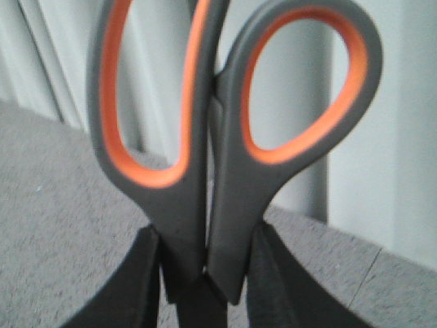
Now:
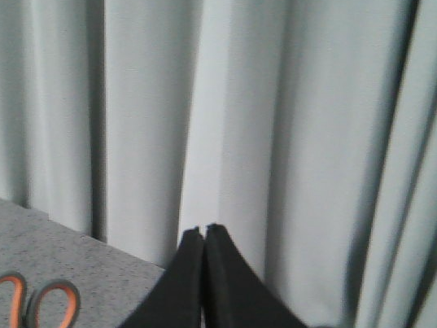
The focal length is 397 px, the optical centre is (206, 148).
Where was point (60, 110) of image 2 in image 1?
[162, 29]
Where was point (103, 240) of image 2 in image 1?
hidden
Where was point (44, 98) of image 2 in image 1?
[141, 16]
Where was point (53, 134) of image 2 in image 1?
[157, 63]
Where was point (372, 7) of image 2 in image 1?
out of view
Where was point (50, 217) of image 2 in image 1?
[165, 162]
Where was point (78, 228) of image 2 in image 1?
hidden
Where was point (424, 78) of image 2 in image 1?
out of view
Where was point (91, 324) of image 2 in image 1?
hidden
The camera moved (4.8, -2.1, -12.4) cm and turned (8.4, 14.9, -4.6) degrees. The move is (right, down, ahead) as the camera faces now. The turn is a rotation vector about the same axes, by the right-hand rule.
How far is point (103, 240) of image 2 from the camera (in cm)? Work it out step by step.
In image 1: hidden, so can't triangulate
Estimated depth: about 62.7 cm
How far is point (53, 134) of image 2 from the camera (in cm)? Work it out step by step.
In image 1: (157, 63)
Lens distortion: small
Without the rotation = (157, 63) rotated by (-8.4, -14.9, 4.6) degrees = (54, 111)
Disparity in y = 111 - 134 = -23 px
Pixels from centre = 111 - 148 = -37 px
Depth = (focal length * move down - pixels from centre * move ahead) / disparity = (397 * (-2.1) - (-37) * (-12.4)) / (-23) = (-833.7 - 458.8) / (-23) = -1292.5 / (-23) = 56.2 cm
